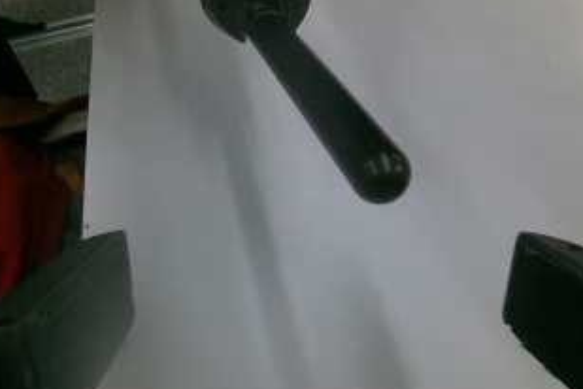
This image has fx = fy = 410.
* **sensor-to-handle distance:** 8.0 cm
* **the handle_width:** 1.1 cm
